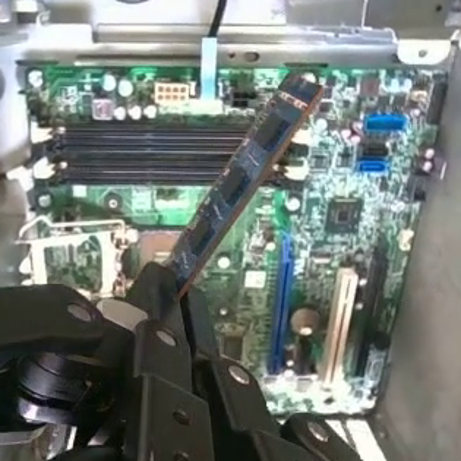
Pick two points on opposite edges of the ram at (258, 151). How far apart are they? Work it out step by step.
Actual size: about 5.7 cm
Edges: (177, 274), (306, 80)
Size in the image = sqrt((306 - 177)^2 + (274 - 80)^2) = 233 px
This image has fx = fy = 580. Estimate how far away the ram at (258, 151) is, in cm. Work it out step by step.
Depth = focal length * actual size / size in the image = 580 * 5.7 / 233 = 14.2 cm
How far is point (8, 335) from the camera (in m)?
0.097
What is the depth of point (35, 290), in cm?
11.1
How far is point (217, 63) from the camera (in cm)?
33.8
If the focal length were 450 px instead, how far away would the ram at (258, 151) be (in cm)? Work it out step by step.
Depth = focal length * actual size / size in the image = 450 * 5.7 / 233 = 11.0 cm
